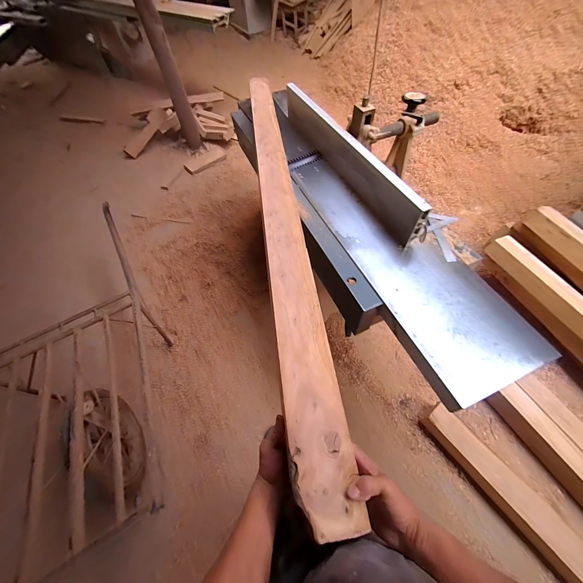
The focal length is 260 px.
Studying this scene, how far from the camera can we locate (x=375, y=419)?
131.7 centimetres

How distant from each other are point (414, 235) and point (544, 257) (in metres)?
1.139

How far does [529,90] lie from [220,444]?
304.3 centimetres

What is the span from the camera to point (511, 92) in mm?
1890

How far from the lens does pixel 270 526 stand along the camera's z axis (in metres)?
0.420

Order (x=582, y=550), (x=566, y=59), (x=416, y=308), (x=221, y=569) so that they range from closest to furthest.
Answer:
(x=221, y=569) → (x=416, y=308) → (x=582, y=550) → (x=566, y=59)

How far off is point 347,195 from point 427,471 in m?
1.292

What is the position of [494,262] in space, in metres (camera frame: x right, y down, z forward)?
(1.169, -0.168, 1.479)

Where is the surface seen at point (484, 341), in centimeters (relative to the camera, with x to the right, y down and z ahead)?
(50.7, 13.1, 67.5)

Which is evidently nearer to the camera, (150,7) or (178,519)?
(178,519)

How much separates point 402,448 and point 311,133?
156.8 centimetres

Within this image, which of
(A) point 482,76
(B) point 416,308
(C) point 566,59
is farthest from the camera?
(A) point 482,76

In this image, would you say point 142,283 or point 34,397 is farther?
point 142,283

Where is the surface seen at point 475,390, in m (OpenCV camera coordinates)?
(0.438, 0.236, 0.613)

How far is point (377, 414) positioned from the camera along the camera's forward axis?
1.324 meters

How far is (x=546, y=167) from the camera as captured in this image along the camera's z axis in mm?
1886

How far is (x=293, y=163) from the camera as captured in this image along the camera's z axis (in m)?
1.130

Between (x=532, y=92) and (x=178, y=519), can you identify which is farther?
(x=532, y=92)

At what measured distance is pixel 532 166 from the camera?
6.266 ft

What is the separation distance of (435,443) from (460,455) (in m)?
0.114

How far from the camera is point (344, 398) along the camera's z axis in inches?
54.53

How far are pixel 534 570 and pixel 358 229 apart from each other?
1.456m

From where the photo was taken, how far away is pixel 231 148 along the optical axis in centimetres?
255.3
